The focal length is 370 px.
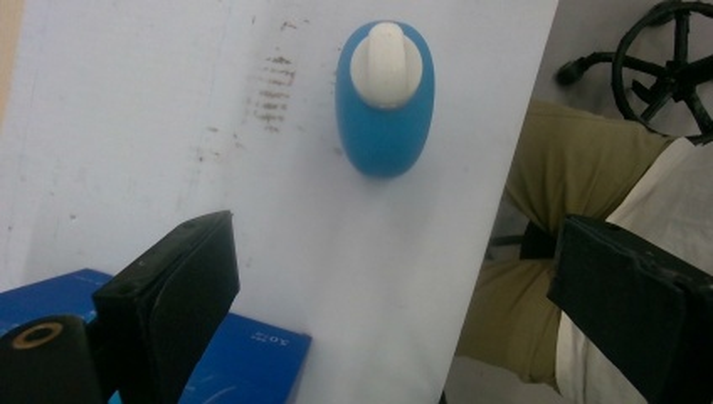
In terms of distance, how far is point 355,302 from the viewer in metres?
0.362

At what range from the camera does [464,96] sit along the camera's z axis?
346 mm

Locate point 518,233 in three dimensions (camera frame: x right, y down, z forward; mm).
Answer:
(394, 75, 887)

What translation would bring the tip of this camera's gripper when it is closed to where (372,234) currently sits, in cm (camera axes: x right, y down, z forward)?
(0.6, 2.4, 24.4)

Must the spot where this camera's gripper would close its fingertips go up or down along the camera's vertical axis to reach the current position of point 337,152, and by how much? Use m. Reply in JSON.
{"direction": "up", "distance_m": 0.056}

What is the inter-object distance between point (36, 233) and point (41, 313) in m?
0.140

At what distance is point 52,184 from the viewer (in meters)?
0.372

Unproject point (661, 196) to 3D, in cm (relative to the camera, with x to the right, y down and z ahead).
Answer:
(34.5, -0.7, 41.0)

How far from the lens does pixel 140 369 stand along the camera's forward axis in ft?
0.207

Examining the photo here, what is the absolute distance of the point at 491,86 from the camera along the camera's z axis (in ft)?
1.131

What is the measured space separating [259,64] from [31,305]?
0.279m

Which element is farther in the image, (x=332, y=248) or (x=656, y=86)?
(x=656, y=86)

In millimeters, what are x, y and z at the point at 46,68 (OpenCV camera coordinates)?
(-313, -135, 365)

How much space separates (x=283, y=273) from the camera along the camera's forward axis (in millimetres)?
364

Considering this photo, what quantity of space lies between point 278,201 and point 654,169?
44.3cm

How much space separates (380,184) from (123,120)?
26.6 centimetres

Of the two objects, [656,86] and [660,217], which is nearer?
[660,217]

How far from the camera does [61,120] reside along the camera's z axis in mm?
367

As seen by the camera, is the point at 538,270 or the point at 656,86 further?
the point at 656,86

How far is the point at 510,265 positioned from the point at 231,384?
1.364ft

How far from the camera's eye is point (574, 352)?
0.433 meters

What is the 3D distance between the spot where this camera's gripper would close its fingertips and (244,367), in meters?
0.238

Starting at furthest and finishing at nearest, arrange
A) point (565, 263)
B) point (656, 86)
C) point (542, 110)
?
point (656, 86) → point (542, 110) → point (565, 263)

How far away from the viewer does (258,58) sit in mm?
354

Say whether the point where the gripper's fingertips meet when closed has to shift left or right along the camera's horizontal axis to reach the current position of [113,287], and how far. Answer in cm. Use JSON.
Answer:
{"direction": "left", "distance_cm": 5.2}

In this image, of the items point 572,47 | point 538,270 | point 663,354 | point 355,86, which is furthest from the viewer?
point 572,47

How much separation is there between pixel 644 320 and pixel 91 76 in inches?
18.13
